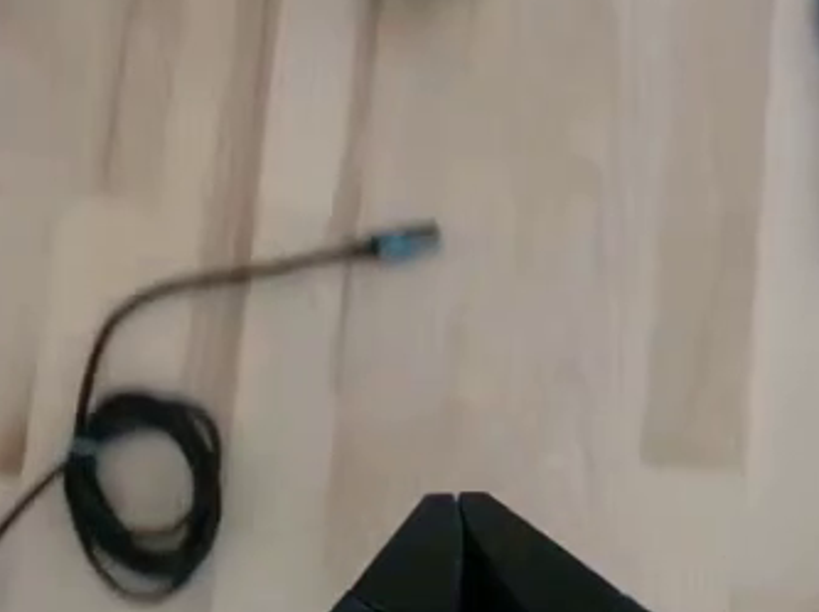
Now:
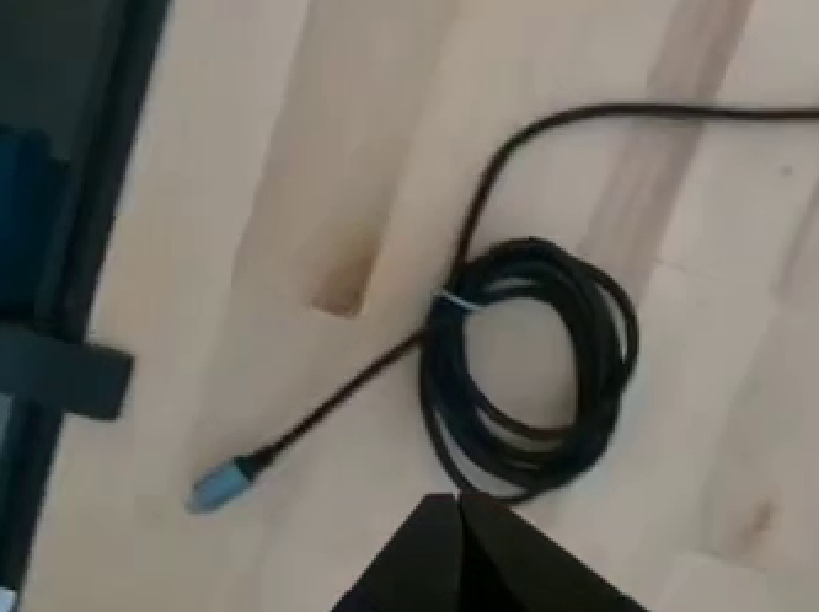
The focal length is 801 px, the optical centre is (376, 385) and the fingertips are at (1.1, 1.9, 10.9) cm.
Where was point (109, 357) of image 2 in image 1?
out of view
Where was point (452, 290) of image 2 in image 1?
[80, 436]
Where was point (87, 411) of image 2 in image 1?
out of view
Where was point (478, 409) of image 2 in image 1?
[117, 522]
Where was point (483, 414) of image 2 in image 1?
[121, 525]
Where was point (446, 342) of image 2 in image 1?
[84, 472]
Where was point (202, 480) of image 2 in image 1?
out of view
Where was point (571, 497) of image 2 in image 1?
[210, 577]
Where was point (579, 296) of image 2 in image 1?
[176, 419]
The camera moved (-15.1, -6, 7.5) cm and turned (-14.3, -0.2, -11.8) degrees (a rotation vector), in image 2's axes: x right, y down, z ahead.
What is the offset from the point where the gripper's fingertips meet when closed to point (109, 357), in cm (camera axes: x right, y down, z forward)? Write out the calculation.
In image 1: out of view, so can't triangulate
Depth by eye ≈ 28.7 cm
Right of the camera = (x - centre x) × depth / focal length = (109 - 376) × 28.7 / 801 = -9.6 cm
Down from the camera = (y - centre y) × depth / focal length = (357 - 385) × 28.7 / 801 = -1.0 cm
Offset = (right, down, depth) - fingertips = (-9.6, -1.0, 28.7) - (1.1, 1.9, 10.9) = (-10.7, -2.9, 17.8) cm
Would closing now pinch that exact spot? no
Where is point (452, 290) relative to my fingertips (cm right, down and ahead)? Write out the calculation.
In image 1: (80, 436)
Lens distortion: small
Without the rotation = (80, 436) rotated by (14.3, 0.2, 11.8) degrees = (92, 172)
Shift in x = 92 - 452 = -360 px
Pixels from centre = 92 - 376 = -284 px
Depth = (focal length × move right - pixels from centre × move ahead) / shift = (801 × (-15.1) - (-284) × 7.5) / (-360) = (-12095.1 - (-2130)) / (-360) = -9965.1 / (-360) = 27.7 cm
Right of the camera = (x - centre x) × depth / focal length = (452 - 376) × 27.7 / 801 = 2.6 cm
Down from the camera = (y - centre y) × depth / focal length = (290 - 385) × 27.7 / 801 = -3.3 cm
Offset = (right, down, depth) - fingertips = (2.6, -3.3, 27.7) - (1.1, 1.9, 10.9) = (1.5, -5.2, 16.8) cm
Would closing now pinch that exact spot? no
